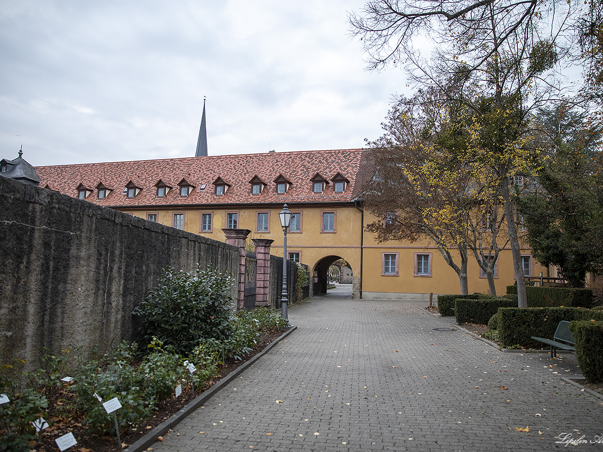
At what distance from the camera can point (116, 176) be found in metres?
38.6

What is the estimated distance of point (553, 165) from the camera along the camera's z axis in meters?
15.7

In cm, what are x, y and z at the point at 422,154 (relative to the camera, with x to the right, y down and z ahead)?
(539, -318, 2002)

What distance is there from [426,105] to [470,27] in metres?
8.36

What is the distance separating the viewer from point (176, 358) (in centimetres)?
593

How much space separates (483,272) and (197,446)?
2814 centimetres

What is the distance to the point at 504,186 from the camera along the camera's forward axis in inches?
531

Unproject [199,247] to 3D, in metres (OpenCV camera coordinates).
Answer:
(-2.37, 0.50, 10.42)

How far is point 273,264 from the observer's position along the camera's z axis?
762 inches

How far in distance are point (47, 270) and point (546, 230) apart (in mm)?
25168

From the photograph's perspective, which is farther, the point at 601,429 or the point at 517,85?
the point at 517,85

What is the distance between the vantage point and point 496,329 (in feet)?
40.4

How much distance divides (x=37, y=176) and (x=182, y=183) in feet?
40.3

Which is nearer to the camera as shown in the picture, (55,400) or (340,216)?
(55,400)

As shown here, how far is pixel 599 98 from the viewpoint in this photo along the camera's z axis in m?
11.4

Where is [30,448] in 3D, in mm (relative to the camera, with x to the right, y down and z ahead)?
(-2142, 1758, 3534)

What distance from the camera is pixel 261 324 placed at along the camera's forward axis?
11291 millimetres

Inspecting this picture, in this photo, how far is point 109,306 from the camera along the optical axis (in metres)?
6.47

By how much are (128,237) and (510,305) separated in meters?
13.1

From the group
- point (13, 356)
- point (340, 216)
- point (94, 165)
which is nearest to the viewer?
point (13, 356)

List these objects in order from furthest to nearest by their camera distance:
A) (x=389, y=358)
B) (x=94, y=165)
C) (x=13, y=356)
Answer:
(x=94, y=165) → (x=389, y=358) → (x=13, y=356)

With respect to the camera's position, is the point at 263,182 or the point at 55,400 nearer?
the point at 55,400

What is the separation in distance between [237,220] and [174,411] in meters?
27.9
